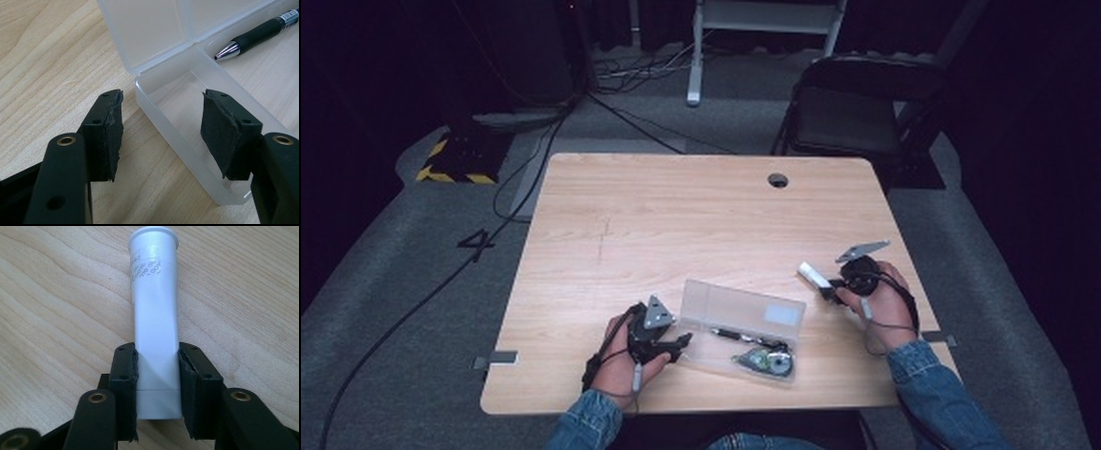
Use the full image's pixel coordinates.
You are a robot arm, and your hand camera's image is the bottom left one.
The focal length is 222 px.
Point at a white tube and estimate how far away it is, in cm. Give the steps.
Location: (155, 319)
Edge pixels: (134, 323), (177, 321)
Apparent size = √((177 − 134)² + (323 − 321)²) = 43 px
Real size ≈ 1.6 cm
Depth = focal length × real size / apparent size = 222 × 1.6 / 43 = 8.3 cm
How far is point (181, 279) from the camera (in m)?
0.13
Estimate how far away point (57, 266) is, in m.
0.13
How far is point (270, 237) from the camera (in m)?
0.14
